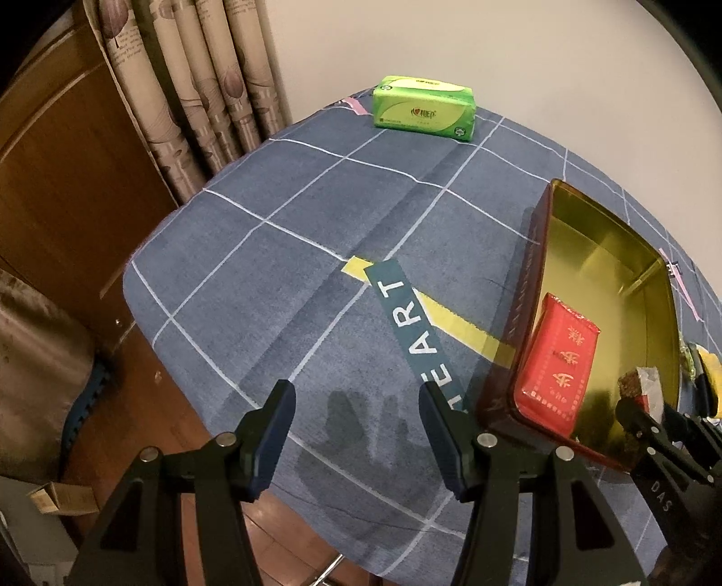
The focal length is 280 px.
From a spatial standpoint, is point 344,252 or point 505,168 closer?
point 344,252

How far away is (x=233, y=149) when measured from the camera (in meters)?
0.632

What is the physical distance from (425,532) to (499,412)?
0.289ft

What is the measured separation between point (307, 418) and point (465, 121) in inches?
14.46

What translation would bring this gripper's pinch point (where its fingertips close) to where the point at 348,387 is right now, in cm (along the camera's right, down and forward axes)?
(-0.5, 1.3, 4.0)

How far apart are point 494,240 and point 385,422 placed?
7.07 inches

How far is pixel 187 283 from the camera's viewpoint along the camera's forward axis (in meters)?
0.217

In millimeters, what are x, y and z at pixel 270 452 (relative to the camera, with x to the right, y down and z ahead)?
(-27, 45, 77)

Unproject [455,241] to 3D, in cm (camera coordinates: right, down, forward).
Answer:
(8.4, -5.9, 21.9)

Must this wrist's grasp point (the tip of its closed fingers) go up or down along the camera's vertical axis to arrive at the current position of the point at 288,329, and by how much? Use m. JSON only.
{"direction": "up", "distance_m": 0.022}

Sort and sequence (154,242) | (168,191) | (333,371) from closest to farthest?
1. (333,371)
2. (154,242)
3. (168,191)

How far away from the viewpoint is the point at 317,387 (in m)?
0.171

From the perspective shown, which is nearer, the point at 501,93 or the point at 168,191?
the point at 501,93

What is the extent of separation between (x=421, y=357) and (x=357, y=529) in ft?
0.395

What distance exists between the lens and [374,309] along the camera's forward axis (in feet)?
0.635

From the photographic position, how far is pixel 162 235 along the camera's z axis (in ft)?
0.820

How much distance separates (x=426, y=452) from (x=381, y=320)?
0.093 meters

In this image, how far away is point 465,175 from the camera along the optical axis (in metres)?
0.261

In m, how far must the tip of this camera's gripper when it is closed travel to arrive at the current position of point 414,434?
0.060

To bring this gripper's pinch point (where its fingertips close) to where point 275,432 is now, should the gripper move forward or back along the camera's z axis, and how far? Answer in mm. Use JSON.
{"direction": "back", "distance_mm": 47}

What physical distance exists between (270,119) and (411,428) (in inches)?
33.10

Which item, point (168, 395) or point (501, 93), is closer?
point (501, 93)

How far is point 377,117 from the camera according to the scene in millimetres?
304

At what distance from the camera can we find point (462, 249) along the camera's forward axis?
215 millimetres

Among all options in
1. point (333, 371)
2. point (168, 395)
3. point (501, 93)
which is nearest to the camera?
point (333, 371)

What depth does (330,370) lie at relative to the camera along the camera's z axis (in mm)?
176

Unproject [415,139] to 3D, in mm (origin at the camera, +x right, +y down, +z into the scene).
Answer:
(77, -222, 302)
